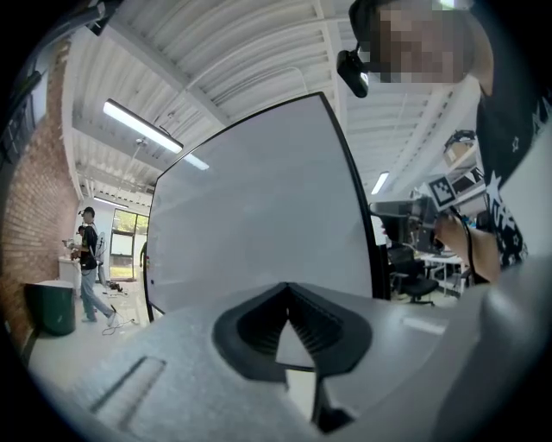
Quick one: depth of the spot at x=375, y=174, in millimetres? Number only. 2518
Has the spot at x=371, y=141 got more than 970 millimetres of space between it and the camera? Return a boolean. true
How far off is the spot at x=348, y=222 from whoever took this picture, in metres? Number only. 0.273
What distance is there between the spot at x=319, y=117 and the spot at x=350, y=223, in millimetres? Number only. 342
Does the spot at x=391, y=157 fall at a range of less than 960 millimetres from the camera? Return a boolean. false
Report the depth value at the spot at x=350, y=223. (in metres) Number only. 0.271
